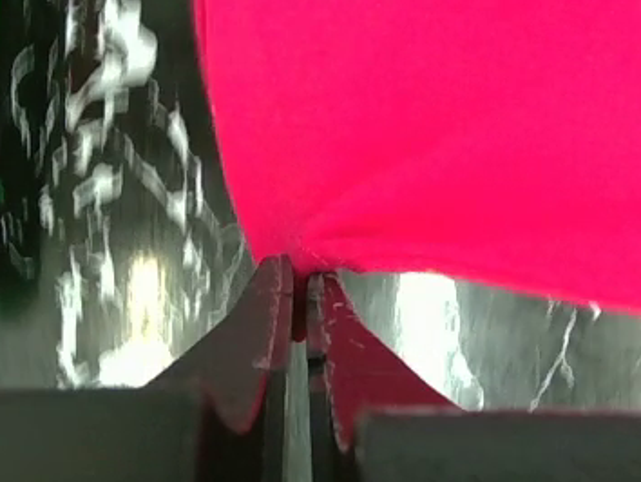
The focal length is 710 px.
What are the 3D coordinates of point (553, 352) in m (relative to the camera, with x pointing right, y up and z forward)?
(0.102, -0.049, 0.314)

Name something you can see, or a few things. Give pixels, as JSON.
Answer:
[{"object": "pink t-shirt", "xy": [545, 22]}]

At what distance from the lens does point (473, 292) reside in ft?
1.02

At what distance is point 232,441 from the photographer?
42mm

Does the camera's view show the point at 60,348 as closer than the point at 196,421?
No

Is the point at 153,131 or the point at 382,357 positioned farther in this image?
the point at 153,131

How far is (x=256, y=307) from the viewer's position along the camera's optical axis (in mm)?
116

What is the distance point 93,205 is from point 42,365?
71 millimetres

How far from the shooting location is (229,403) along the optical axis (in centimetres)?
7.9

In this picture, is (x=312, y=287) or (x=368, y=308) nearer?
(x=312, y=287)

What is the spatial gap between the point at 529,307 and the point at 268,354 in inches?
9.43

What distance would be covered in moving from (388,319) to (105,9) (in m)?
0.18

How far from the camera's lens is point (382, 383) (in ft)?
0.28

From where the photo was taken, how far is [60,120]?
11.88 inches

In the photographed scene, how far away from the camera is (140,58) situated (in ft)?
1.00

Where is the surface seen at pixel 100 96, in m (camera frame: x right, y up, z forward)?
(-0.096, 0.063, 0.303)

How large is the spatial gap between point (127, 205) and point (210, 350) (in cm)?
22.0

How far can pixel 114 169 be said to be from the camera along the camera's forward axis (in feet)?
1.00
